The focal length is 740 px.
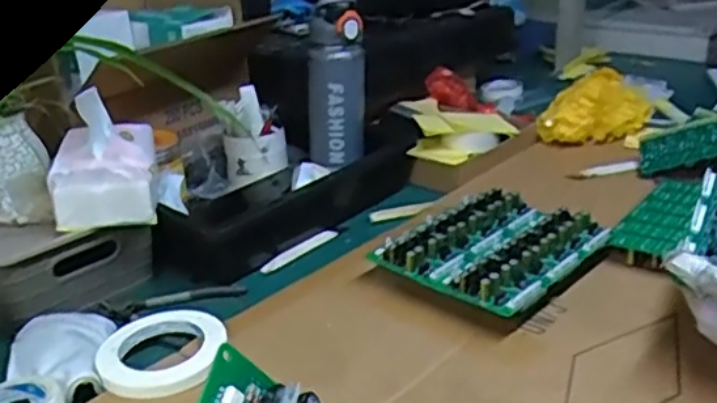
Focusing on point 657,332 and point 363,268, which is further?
point 363,268

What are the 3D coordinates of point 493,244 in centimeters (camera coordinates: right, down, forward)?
(14.3, 4.5, 78.6)

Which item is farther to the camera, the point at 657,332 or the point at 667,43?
the point at 667,43

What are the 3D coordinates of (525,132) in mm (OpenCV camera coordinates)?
(248, -102, 1101)

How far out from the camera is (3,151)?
2.496 feet

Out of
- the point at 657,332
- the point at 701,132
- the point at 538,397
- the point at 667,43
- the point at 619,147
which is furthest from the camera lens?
the point at 667,43

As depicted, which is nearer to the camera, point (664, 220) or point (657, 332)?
point (657, 332)

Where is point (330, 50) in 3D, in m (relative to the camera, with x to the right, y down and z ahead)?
(-0.036, -0.194, 0.953)

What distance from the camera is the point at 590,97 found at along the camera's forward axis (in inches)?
44.08

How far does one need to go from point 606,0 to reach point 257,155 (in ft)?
4.037

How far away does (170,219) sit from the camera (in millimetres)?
798

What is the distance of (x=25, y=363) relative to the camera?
64.7 centimetres

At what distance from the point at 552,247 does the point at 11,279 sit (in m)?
0.529

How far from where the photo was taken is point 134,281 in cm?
79.9

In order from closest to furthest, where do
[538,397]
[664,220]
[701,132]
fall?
[538,397] → [664,220] → [701,132]

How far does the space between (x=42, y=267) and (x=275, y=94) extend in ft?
1.671

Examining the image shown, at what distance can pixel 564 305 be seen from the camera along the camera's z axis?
2.380 ft

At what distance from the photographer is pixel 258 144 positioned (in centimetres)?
98.5

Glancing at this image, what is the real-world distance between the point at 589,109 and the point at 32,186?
2.521 ft

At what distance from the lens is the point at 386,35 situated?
1220 millimetres

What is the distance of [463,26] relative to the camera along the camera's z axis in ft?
4.435

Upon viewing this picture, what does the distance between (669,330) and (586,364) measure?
4.21 inches

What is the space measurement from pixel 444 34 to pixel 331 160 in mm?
448
